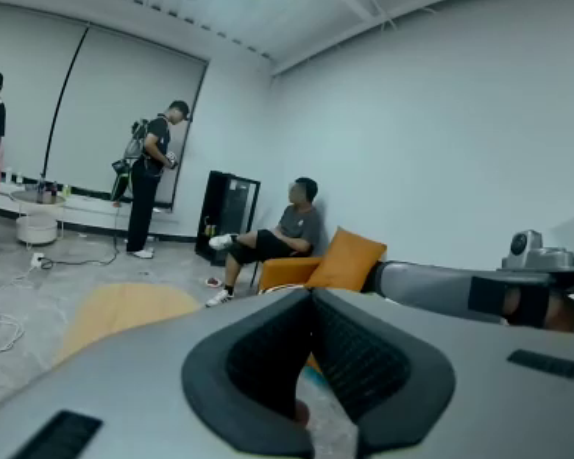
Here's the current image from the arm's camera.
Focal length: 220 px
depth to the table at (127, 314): 0.85 m
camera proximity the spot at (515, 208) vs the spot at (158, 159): The spot at (515, 208)
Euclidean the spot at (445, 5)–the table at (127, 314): 2.91 m
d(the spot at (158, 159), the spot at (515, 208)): 2.79 m
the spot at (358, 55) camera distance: 1.76 m
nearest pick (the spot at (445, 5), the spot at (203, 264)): The spot at (445, 5)
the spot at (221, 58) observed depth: 2.57 m
